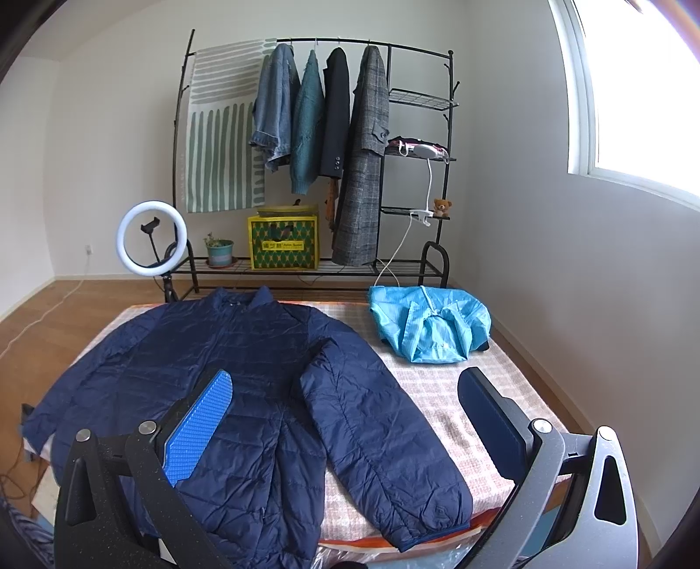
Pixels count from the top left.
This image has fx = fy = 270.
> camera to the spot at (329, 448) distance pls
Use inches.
13.7 inches
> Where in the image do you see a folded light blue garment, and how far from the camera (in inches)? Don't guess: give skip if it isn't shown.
(429, 324), 24.3 inches
